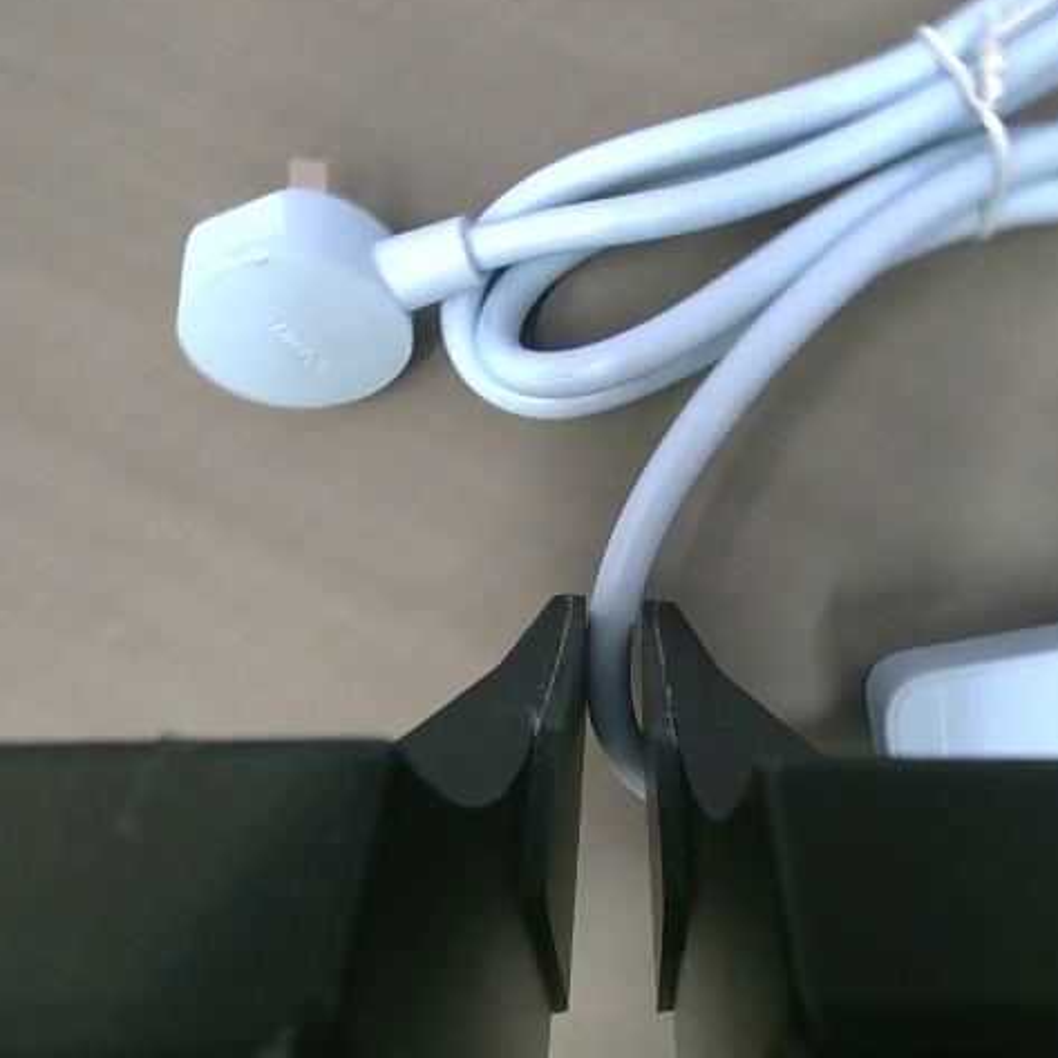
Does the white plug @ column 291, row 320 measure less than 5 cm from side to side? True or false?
True
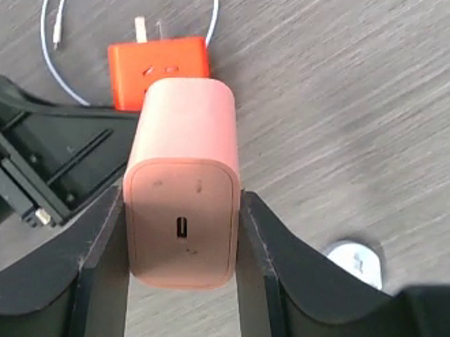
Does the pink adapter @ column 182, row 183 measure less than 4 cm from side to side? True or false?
True
